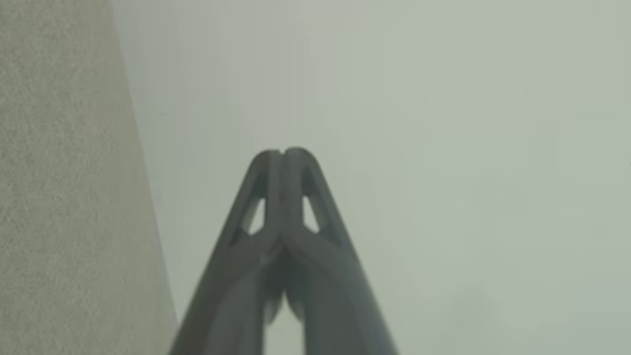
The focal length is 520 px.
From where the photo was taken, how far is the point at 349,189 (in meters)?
0.75

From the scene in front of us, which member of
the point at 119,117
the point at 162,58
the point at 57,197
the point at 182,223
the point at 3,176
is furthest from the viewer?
the point at 182,223

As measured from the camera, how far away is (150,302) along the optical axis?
41.0 centimetres

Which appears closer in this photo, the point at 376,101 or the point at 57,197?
the point at 57,197

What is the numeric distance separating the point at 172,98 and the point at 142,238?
0.31m

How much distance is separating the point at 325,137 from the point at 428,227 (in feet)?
0.75

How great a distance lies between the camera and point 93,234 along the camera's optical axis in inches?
11.98

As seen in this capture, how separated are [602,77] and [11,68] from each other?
0.65m

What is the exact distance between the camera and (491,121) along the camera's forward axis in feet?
2.23

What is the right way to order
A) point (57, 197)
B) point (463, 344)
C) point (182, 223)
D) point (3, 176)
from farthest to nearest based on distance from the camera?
point (463, 344)
point (182, 223)
point (57, 197)
point (3, 176)

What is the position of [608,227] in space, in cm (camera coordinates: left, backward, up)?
(-44.3, -80.0, -7.5)

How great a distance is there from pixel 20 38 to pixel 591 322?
0.94 metres

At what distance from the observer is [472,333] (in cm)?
96.3

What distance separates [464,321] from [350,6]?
0.61 m

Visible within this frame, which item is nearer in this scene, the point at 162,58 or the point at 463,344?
the point at 162,58

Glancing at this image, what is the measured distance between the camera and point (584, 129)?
27.17 inches

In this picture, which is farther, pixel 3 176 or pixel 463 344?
pixel 463 344

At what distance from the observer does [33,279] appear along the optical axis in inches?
9.58

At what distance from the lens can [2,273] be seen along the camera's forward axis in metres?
0.22

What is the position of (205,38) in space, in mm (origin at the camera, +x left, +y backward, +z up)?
(130, -603, 165)

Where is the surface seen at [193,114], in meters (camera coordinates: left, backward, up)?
(0.160, -0.671, 0.082)

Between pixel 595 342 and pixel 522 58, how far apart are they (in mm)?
555

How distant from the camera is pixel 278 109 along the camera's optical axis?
2.191 feet
